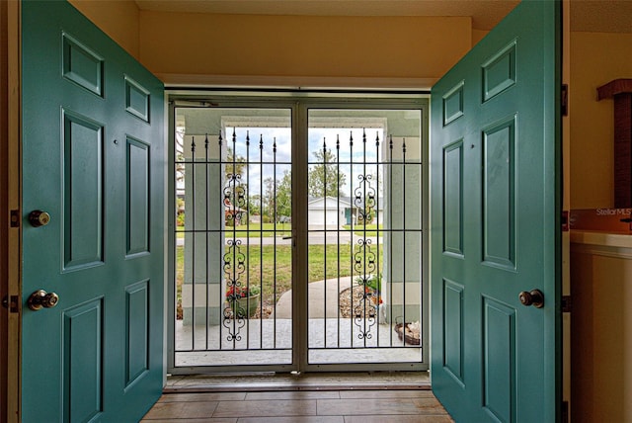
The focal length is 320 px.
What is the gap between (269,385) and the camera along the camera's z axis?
229cm

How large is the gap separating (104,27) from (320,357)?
8.54 feet

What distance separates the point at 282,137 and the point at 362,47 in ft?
2.82

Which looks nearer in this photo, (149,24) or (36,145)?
(36,145)

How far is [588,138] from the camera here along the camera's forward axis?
7.59ft

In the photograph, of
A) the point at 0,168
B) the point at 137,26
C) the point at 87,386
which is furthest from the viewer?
the point at 137,26

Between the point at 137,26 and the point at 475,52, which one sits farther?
the point at 137,26

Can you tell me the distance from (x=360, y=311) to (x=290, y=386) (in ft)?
2.43

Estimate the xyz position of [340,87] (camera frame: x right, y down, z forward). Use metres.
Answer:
(0.17, -0.88, 2.28)

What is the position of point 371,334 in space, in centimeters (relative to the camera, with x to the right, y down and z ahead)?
(44, 96, 251)

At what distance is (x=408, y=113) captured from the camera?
2.50m

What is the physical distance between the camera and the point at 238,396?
86.4 inches

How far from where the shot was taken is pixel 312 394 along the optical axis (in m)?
2.21

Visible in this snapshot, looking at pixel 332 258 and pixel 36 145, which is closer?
pixel 36 145

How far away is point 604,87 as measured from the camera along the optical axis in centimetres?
227

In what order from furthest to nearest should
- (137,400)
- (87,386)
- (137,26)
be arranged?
1. (137,26)
2. (137,400)
3. (87,386)

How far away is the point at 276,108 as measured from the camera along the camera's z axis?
8.02ft

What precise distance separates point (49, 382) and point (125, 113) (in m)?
1.31

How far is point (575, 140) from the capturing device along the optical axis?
2324mm

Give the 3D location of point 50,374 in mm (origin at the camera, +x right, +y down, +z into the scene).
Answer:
(-1044, 640, 1263)

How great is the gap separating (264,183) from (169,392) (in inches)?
63.9

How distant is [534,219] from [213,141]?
6.88ft

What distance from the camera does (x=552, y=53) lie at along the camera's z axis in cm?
116
